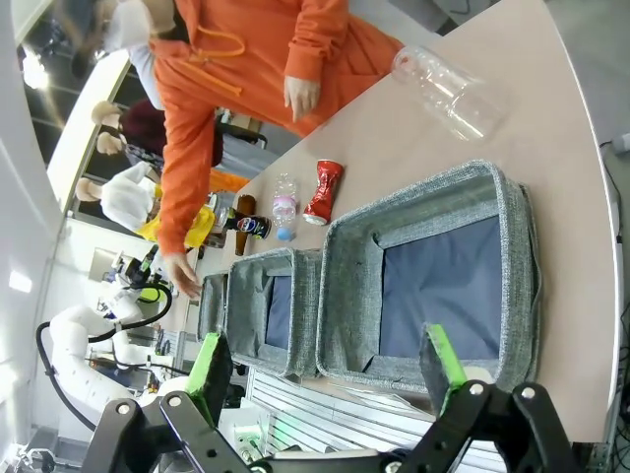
Depth estimate for point (x=103, y=227), please. In centimetres, please.
Answer: Around 470.9 cm
Is point (x=616, y=291) set back farther from the camera than point (x=47, y=195)?
Answer: No
Of point (x=291, y=308) and point (x=522, y=224), is the latter farther from the camera?
Answer: No
Say the depth of point (x=613, y=159). In centimetres, please.
Answer: Around 93.5 cm
Camera-to-point (x=546, y=211) range? In centimetres, please.
Answer: Around 32.7 cm
Measure how far point (x=47, y=195) and point (x=522, y=224) are from each other. In centimetres, please.
Answer: Around 496.6 cm
Point (x=546, y=211) from point (x=616, y=291), distance? In centimetres, please.
Answer: Around 11.9 cm
